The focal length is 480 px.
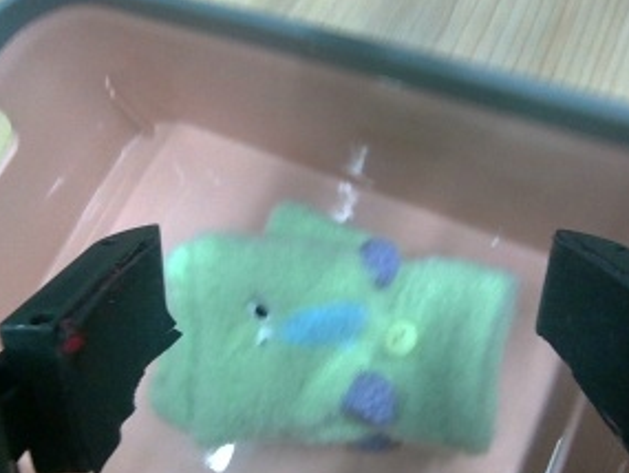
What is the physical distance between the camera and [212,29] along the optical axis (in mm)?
161

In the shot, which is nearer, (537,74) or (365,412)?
(365,412)

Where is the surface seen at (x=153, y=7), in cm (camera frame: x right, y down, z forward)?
(-5.6, -8.0, 16.6)

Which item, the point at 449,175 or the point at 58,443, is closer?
the point at 58,443

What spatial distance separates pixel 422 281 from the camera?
0.516ft

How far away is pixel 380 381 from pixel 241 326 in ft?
0.15

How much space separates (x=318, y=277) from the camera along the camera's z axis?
153 millimetres

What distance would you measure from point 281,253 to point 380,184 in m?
0.07

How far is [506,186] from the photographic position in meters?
0.16

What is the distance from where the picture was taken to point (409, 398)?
145 millimetres

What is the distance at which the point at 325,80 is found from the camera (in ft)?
0.51

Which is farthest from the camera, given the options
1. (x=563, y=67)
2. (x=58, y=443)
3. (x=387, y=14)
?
(x=387, y=14)

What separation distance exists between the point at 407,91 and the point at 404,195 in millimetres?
68

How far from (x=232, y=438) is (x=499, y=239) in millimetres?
123

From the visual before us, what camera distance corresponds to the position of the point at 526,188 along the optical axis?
155mm

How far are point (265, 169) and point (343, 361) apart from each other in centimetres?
11.0

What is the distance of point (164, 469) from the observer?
0.636 ft

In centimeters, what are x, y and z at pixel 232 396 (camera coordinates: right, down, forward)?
(-2.5, 4.9, 14.7)

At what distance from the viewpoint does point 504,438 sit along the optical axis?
6.57 inches

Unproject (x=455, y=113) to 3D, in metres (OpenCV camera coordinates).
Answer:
(0.041, -0.035, 0.138)

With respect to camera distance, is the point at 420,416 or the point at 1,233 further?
the point at 1,233

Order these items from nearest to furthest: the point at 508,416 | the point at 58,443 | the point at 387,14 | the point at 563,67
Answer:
the point at 58,443
the point at 508,416
the point at 563,67
the point at 387,14

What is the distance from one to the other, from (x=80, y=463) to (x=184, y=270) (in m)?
0.09
